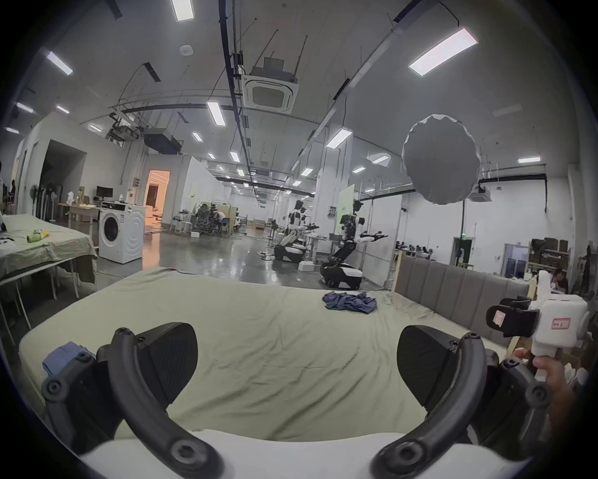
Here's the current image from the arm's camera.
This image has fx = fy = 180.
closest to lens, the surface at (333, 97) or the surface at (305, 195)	the surface at (333, 97)
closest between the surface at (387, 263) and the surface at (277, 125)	the surface at (387, 263)
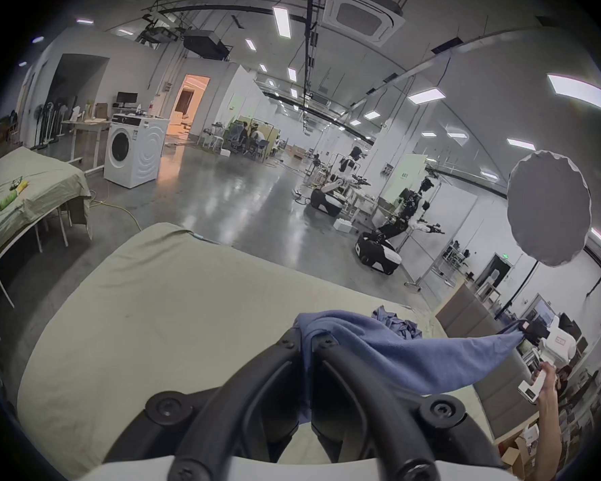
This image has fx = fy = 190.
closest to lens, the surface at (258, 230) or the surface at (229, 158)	the surface at (258, 230)
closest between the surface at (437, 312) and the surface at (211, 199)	the surface at (437, 312)
